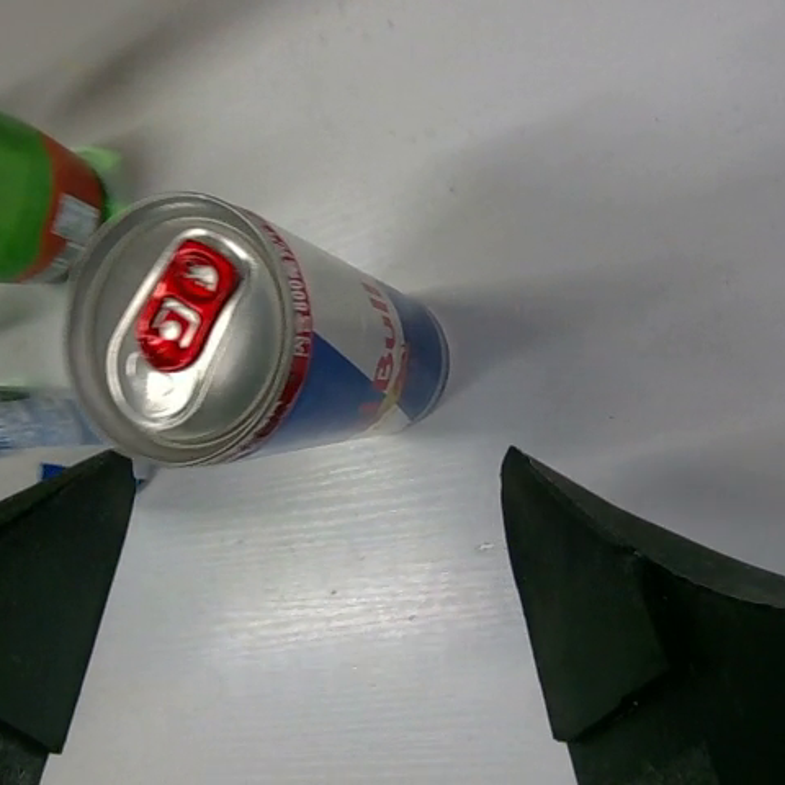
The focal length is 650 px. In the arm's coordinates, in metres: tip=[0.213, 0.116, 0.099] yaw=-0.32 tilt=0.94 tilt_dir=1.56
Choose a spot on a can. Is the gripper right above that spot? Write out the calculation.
Can: at (242, 334)
Where the gripper would land: (426, 440)
Error right in the image ≈ 0.001 m
Error up in the image ≈ 0.029 m
Image right, in the arm's axes = (cos(yaw), sin(yaw)) = (cos(-0.32), sin(-0.32)) = (0.949, -0.315)
Image up, in the arm's axes = (-sin(yaw), cos(yaw)) = (0.315, 0.949)
Move = error right * image right + error up * image up = 0.001 * (0.949, -0.315) + 0.029 * (0.315, 0.949) = (0.010, 0.027) m
New position = tip + move = (0.213, 0.116) + (0.010, 0.027) = (0.223, 0.143) m
Length of the move = sqrt(0.010^2 + 0.027^2) = 0.029 m
Lined up (within 0.02 m)? 0.029 >= 0.02, so no
